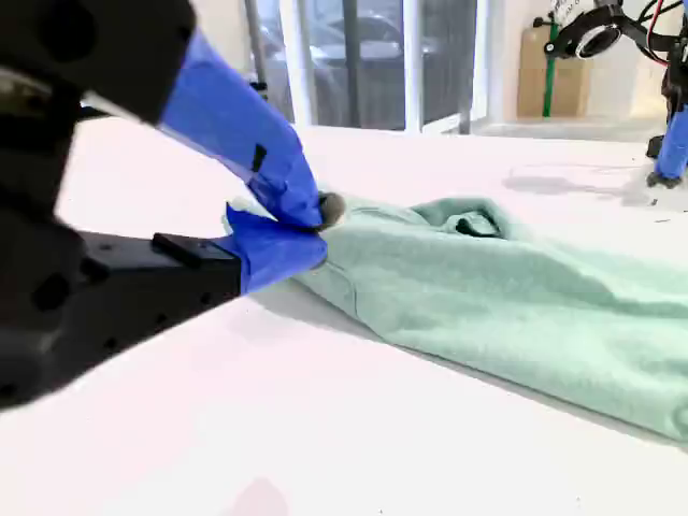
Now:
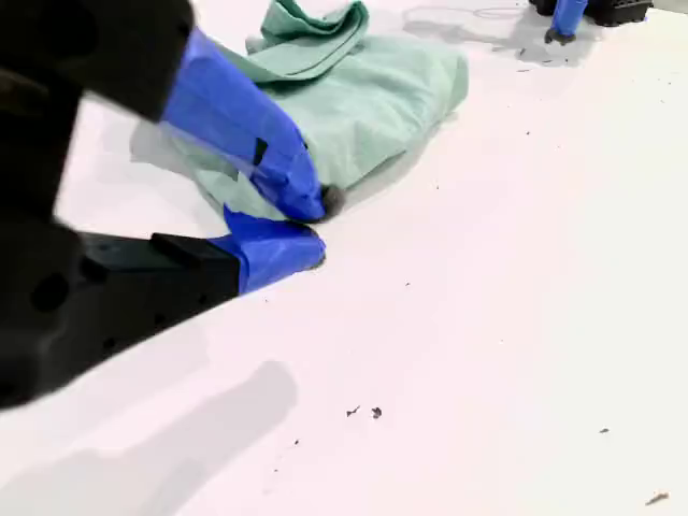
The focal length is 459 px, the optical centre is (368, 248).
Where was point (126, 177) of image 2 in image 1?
[253, 326]
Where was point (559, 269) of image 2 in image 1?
out of view
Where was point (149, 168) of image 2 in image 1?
[275, 316]
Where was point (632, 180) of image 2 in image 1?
out of view
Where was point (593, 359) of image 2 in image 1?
out of view
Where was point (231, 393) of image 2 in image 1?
out of view
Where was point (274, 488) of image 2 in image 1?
out of view
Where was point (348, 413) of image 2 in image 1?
out of view
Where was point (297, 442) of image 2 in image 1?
out of view
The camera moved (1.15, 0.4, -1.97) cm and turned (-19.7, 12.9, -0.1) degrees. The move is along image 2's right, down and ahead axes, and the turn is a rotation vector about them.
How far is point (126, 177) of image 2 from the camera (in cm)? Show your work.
In image 1: (253, 326)
Lens distortion: too large to triangulate
Depth ≈ 21.9 cm
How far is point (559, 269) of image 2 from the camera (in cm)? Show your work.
In image 1: out of view, so can't triangulate
Depth ≈ 18.4 cm
